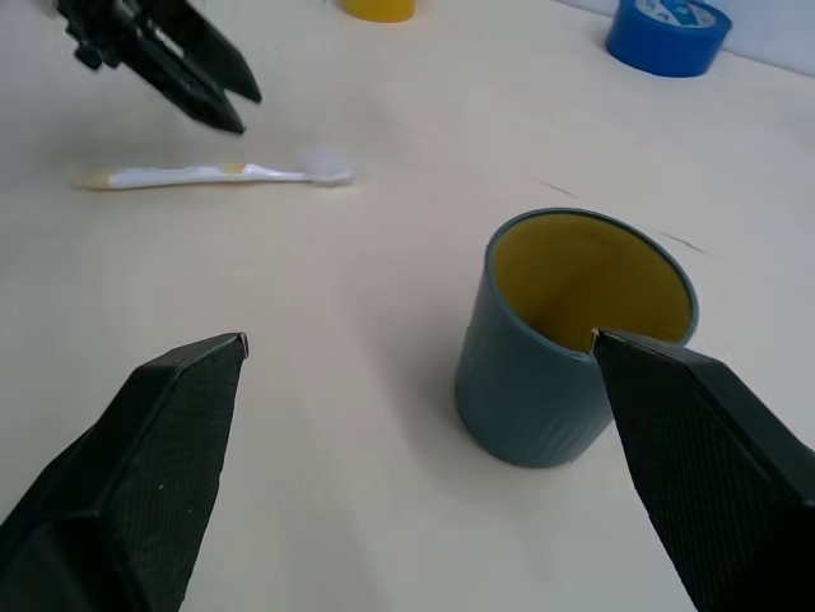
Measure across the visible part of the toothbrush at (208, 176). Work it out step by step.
True size ≈ 18.4 cm
Edges: (76, 179), (351, 173)
Apparent size = sqrt((351 - 76)^2 + (179 - 173)^2) = 275 px
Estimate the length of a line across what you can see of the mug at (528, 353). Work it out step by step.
True size ≈ 11.2 cm
Edges: (464, 422), (641, 234)
Apparent size = sqrt((641 - 464)^2 + (422 - 234)^2) = 258 px
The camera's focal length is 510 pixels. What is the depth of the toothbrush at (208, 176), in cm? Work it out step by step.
Distance = focal length * true size / apparent size = 510 * 18.4 / 275 = 34.1 cm
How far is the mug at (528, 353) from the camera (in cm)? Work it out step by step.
Distance = focal length * true size / apparent size = 510 * 11.2 / 258 = 22.1 cm
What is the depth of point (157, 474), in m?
0.07
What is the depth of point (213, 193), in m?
0.34
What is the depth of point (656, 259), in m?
0.20
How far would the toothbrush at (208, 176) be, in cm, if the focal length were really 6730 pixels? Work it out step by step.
Distance = focal length * true size / apparent size = 6730 * 18.4 / 275 = 450.3 cm
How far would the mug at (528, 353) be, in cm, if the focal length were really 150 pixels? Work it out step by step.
Distance = focal length * true size / apparent size = 150 * 11.2 / 258 = 6.5 cm
